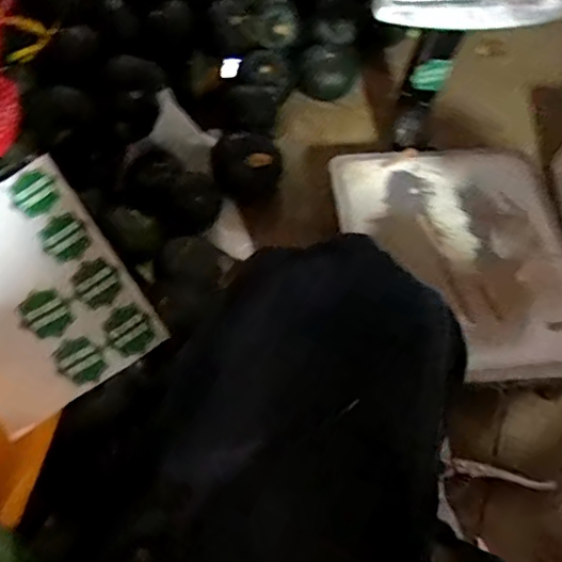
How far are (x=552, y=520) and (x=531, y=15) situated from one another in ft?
1.906

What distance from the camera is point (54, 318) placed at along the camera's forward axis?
2.120ft

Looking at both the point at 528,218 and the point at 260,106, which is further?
the point at 260,106

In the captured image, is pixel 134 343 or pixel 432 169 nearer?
pixel 134 343

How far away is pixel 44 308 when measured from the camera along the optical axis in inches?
25.58

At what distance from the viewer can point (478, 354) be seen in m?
0.730

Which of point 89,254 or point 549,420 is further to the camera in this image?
point 549,420

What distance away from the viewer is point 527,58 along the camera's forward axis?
3.254 feet

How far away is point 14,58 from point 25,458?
20.19 inches

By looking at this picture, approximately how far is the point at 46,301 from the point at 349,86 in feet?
1.875

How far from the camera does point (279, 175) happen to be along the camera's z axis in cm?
85.0

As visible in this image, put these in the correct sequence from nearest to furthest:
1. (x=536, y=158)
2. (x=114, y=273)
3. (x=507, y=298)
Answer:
(x=114, y=273)
(x=507, y=298)
(x=536, y=158)

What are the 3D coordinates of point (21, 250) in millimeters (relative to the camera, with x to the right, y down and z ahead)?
(-292, -35, 651)

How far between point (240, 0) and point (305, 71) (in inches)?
6.97

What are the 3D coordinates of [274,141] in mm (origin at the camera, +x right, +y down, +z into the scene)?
(-10, -218, 917)

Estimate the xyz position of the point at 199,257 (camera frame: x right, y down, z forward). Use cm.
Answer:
(-10.7, -3.1, 77.9)

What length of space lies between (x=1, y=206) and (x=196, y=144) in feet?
0.967

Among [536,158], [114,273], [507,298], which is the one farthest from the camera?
[536,158]

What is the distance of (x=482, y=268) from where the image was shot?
767mm

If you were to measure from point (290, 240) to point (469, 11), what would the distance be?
0.362 meters

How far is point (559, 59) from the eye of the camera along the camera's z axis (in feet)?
3.310

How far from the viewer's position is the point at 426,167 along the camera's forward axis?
815 mm

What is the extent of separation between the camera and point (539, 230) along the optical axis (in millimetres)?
790
